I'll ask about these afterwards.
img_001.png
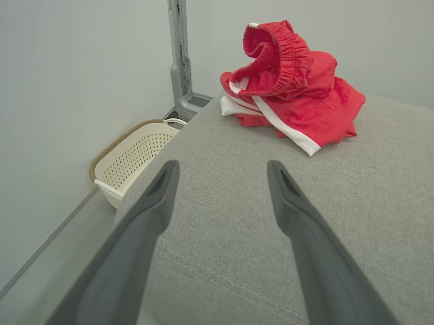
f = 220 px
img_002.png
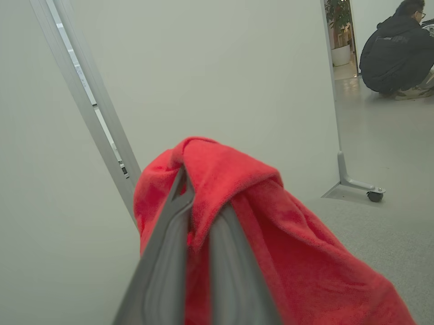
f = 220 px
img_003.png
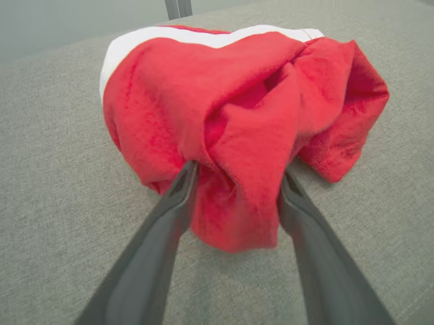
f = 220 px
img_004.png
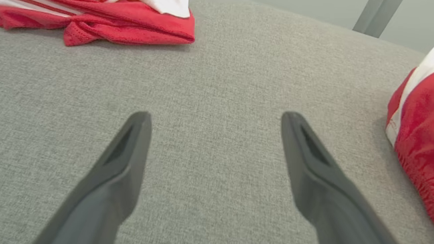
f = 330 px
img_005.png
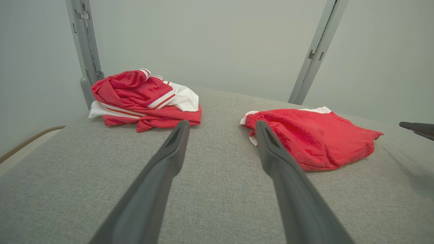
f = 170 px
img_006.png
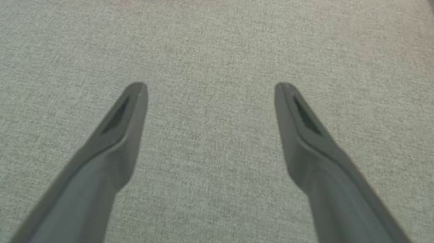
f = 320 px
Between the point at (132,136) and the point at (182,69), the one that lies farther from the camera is the point at (182,69).
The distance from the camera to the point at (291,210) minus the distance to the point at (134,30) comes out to -5.7 cm.
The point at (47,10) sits 26.2 cm from the camera.
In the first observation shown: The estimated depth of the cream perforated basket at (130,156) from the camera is 68.9 cm.
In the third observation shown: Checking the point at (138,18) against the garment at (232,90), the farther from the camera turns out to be the point at (138,18).
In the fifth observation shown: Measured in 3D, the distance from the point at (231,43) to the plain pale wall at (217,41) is 6.2 cm.
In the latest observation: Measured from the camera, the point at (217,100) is 22.6 cm away.
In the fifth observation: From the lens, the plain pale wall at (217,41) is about 72.0 cm away.
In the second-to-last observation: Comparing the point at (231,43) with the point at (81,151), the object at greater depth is the point at (231,43).
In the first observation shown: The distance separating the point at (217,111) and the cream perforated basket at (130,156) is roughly 39.3 cm.
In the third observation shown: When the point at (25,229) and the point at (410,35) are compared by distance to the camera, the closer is the point at (25,229).
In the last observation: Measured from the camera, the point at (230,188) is 19.9 cm away.
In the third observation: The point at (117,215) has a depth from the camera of 16.4 cm.
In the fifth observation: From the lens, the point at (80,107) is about 72.5 cm away.
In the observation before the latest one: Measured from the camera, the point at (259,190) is 23.1 cm away.
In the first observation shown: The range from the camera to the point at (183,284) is 24.3 cm.
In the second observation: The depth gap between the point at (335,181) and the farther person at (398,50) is 67.3 cm.
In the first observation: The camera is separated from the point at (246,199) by 27.1 cm.
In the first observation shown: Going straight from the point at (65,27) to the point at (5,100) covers 18.0 cm.
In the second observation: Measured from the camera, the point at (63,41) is 44.7 cm away.
